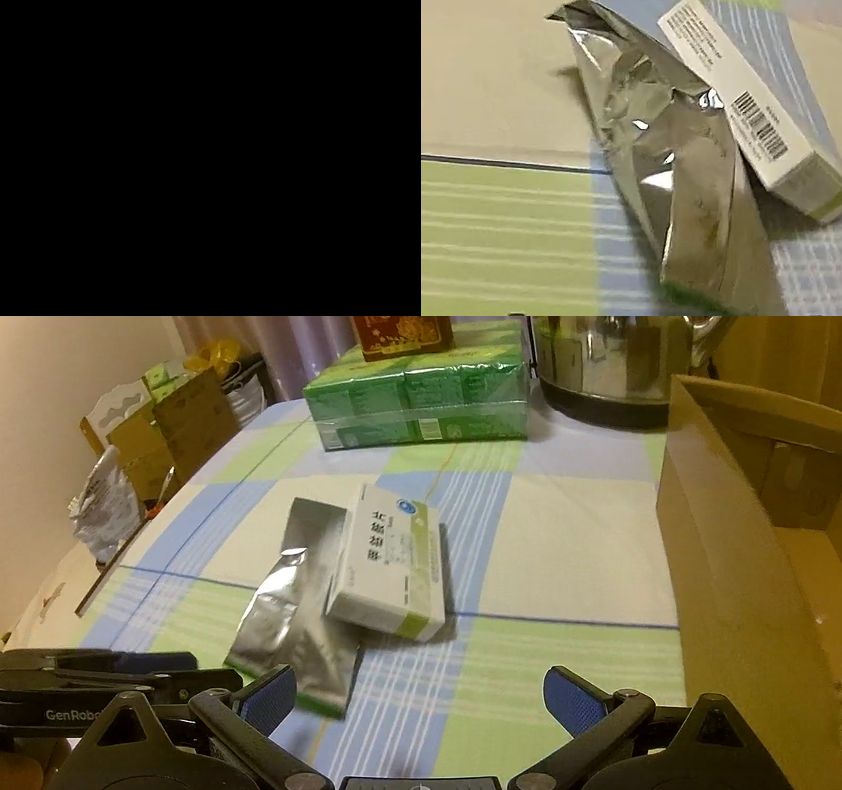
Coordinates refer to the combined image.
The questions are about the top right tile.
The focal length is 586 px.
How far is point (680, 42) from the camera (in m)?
0.284
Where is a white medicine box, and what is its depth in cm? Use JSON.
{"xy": [751, 108], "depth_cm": 25.3}
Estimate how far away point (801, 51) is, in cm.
39.9
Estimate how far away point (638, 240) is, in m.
0.257
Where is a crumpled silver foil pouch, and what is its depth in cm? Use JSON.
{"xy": [672, 154], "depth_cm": 21.3}
